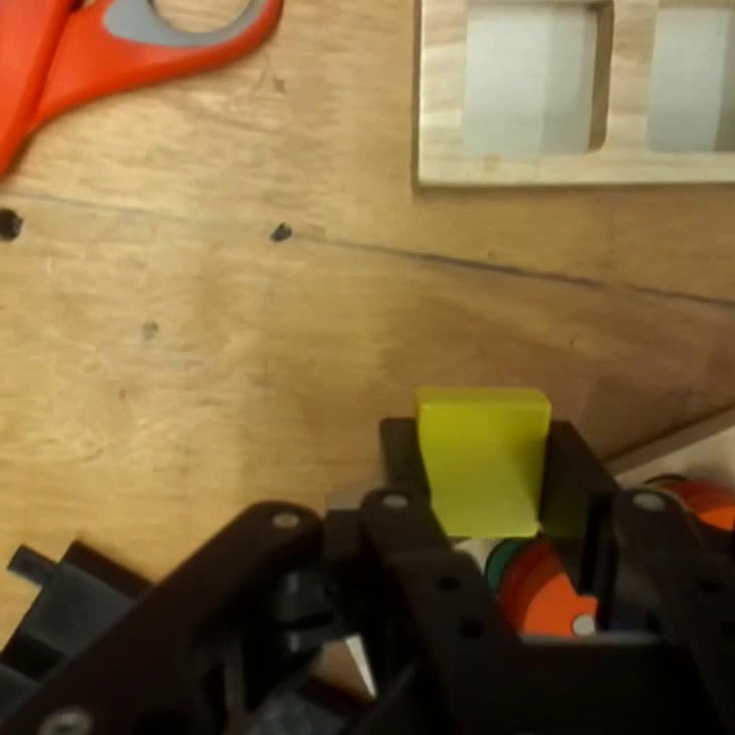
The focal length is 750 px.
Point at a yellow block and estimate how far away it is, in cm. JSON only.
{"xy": [484, 425], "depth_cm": 16.1}
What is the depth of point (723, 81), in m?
0.208
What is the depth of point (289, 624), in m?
0.117
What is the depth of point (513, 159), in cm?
20.2
